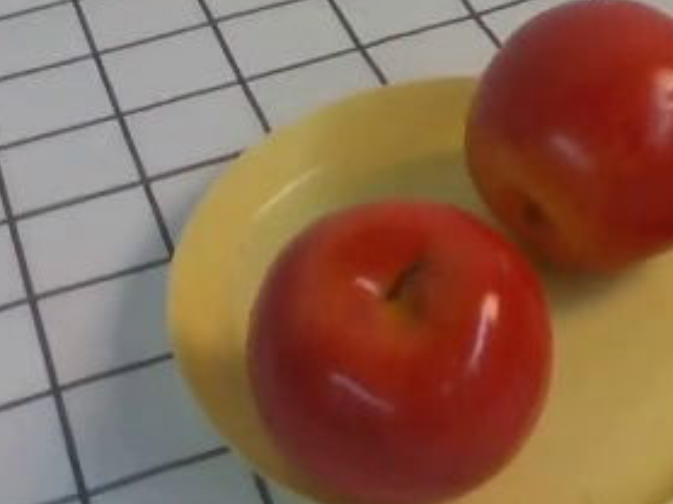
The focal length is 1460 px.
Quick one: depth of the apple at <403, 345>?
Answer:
36.1 cm
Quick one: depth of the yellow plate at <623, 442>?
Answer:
40.6 cm
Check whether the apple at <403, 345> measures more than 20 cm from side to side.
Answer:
No
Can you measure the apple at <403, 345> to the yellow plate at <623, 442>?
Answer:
8.6 cm
